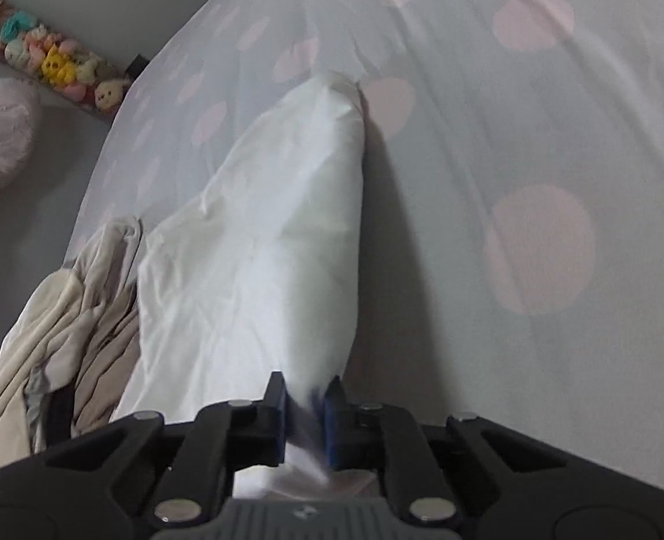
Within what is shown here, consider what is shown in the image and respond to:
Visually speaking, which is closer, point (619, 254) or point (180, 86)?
point (619, 254)

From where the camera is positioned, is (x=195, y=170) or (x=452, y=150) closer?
(x=452, y=150)

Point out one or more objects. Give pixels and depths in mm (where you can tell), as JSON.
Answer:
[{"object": "bed sheet", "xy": [575, 153], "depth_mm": 200}, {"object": "white garment", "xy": [257, 251]}]

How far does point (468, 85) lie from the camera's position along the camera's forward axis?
26.3cm

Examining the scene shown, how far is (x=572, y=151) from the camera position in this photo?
201 mm

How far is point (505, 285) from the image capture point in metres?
0.20

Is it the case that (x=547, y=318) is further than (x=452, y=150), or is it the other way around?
(x=452, y=150)

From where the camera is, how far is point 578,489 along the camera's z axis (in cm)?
5.5

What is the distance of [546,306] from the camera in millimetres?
184

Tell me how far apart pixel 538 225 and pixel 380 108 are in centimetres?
16.4

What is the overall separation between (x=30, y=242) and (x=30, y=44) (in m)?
0.90

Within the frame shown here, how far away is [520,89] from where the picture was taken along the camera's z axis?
9.27 inches

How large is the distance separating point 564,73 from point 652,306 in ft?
0.49

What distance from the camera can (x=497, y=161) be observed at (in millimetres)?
231

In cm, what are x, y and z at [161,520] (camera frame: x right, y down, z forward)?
(-2.4, 3.5, 5.1)

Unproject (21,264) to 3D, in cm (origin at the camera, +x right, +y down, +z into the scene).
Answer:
(-115.6, -3.0, 132.3)

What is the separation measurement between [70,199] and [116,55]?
743mm

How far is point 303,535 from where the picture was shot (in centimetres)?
4.9
